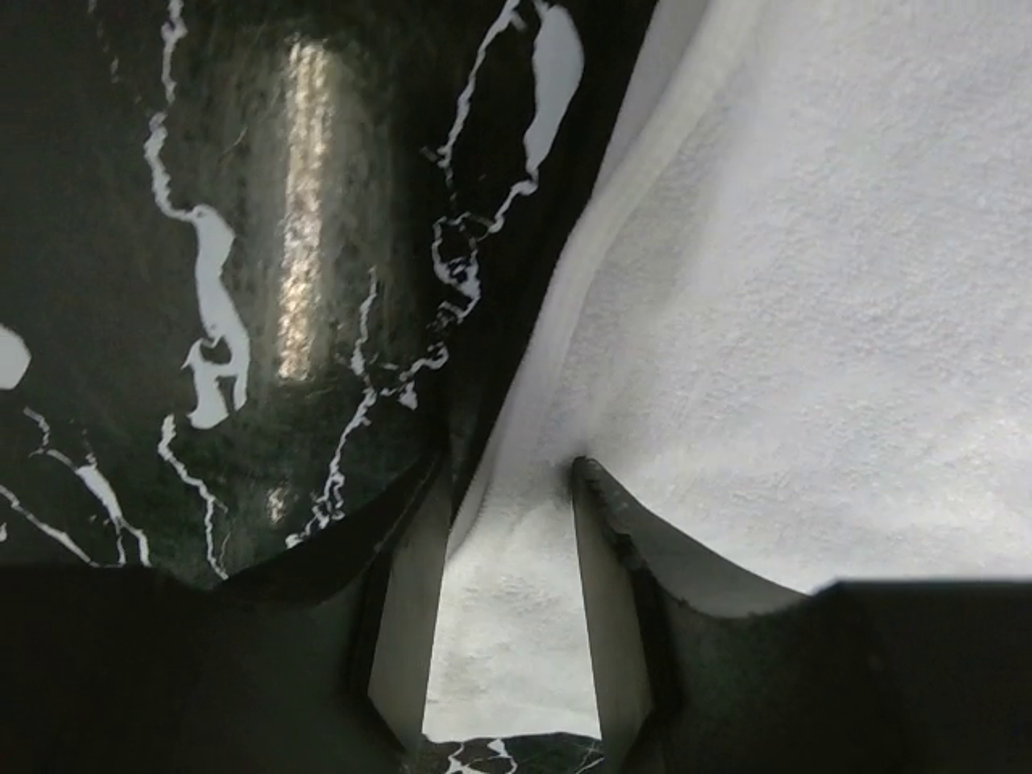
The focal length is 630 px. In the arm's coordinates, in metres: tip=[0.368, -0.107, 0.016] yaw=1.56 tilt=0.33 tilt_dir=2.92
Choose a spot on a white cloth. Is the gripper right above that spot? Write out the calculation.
White cloth: pixel (782, 337)
Spot straight below the gripper: (509, 466)
Offset right in the picture ~ 0.060 m
Offset up in the picture ~ 0.034 m
Picture right, in the arm's axes = (cos(yaw), sin(yaw)) = (cos(1.56), sin(1.56)) = (0.011, 1.000)
Picture up, in the arm's axes = (-sin(yaw), cos(yaw)) = (-1.000, 0.011)
Move = offset right * picture right + offset up * picture up = 0.060 * (0.011, 1.000) + 0.034 * (-1.000, 0.011) = (-0.033, 0.060) m
New position = tip + move = (0.368, -0.107) + (-0.033, 0.060) = (0.335, -0.047) m
Distance to move = sqrt((-0.033)**2 + 0.060**2) = 0.068 m
Lined up (within 0.02 m)? 0.068 >= 0.02, so no
